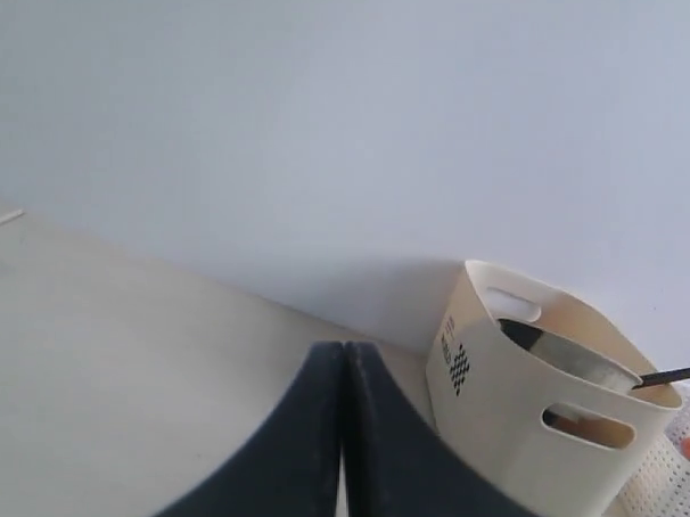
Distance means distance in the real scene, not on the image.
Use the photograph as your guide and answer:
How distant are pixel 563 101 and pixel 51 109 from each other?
54.4cm

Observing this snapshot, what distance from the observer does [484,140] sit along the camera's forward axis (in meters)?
0.591

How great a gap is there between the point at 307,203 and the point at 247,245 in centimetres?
9.1

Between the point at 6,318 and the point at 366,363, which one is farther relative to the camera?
the point at 6,318

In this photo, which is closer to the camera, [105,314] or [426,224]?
[105,314]

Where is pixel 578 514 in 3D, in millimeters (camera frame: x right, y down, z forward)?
(202, 221, 500)

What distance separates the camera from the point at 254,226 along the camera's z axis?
65.0cm

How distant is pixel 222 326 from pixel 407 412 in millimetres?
538

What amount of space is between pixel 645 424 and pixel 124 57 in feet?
1.952

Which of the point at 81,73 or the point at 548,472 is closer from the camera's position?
the point at 548,472

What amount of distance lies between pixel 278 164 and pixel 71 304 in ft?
0.823

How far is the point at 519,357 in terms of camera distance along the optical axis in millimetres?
461

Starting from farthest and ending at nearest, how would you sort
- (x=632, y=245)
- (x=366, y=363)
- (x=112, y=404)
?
1. (x=632, y=245)
2. (x=112, y=404)
3. (x=366, y=363)

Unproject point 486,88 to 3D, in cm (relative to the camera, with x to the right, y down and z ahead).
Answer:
(14.5, -17.4, 56.9)

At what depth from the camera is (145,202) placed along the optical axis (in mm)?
647

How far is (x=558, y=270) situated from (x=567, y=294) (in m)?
0.034

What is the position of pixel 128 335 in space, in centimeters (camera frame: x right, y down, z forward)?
(-20.3, 7.2, 53.2)

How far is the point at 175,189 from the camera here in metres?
0.638

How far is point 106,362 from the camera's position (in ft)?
1.596

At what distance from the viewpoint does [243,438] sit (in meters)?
0.463

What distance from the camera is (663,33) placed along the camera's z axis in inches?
21.17

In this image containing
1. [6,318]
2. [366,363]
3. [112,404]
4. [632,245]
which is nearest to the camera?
[366,363]

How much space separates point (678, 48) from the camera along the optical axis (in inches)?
21.35
